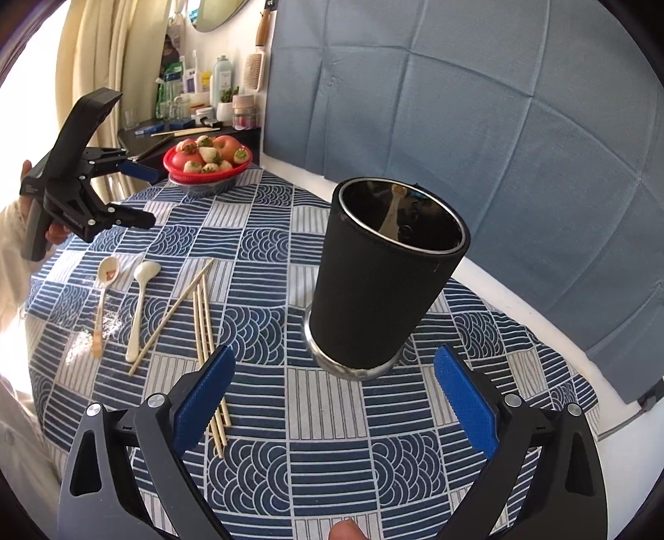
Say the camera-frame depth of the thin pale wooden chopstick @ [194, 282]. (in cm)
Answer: 28.8 centimeters
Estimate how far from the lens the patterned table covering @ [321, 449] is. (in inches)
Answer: 7.4 inches
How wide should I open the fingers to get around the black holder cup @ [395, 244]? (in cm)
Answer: 9.3 centimeters
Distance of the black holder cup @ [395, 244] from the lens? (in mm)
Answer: 140 millimeters
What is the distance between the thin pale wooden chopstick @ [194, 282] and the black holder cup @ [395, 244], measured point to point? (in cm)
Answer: 25.6 centimeters
